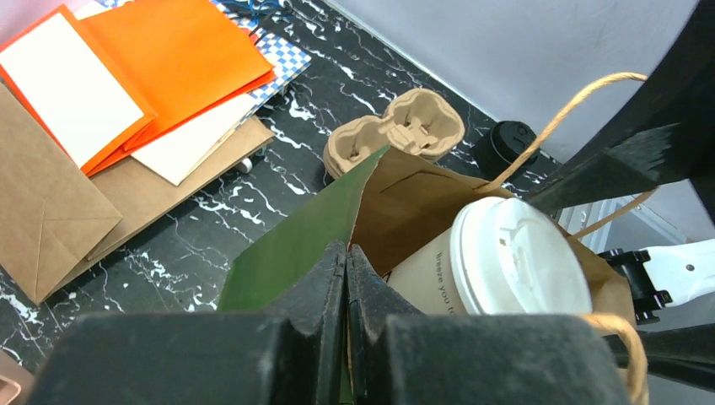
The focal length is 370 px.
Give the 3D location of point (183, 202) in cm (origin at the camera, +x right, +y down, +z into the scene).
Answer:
(-20.6, -0.4, 44.7)

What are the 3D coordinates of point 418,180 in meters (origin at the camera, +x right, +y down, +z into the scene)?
(0.040, -0.015, 0.216)

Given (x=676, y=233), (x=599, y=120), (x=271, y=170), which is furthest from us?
(x=676, y=233)

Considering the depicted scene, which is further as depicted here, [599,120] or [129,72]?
[599,120]

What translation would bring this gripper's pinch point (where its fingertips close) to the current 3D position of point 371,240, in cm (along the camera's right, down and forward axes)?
(1.7, 0.6, 10.7)

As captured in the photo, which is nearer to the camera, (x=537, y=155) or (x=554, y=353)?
(x=554, y=353)

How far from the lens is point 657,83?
0.489ft

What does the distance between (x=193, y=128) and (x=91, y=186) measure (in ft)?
0.415

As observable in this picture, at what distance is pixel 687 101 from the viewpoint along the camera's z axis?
142mm

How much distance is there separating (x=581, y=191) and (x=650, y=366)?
8.5cm

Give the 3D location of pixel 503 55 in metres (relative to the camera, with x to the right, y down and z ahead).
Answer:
(0.258, -0.255, 0.612)

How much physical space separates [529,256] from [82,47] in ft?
1.686

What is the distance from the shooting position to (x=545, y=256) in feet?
0.626

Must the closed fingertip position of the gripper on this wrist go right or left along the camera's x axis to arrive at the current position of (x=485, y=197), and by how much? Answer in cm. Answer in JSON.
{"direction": "right", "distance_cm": 7.9}

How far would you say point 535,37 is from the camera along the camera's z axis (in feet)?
1.853

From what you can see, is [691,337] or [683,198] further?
[683,198]

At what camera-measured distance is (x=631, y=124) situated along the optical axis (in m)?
0.157

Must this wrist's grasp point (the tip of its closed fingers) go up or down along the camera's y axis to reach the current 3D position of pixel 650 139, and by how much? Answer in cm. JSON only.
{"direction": "up", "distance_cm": 4.7}

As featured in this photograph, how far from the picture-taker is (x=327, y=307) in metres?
0.082

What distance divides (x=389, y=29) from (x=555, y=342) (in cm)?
74.4

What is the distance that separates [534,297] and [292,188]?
37.1 cm

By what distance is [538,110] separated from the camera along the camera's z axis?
646 mm

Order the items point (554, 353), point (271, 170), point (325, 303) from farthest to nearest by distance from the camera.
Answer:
1. point (271, 170)
2. point (325, 303)
3. point (554, 353)

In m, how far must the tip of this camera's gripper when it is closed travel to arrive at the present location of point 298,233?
0.049

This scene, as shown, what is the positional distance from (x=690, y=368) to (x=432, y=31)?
634mm

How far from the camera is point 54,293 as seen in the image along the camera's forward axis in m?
0.372

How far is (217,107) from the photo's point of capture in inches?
17.80
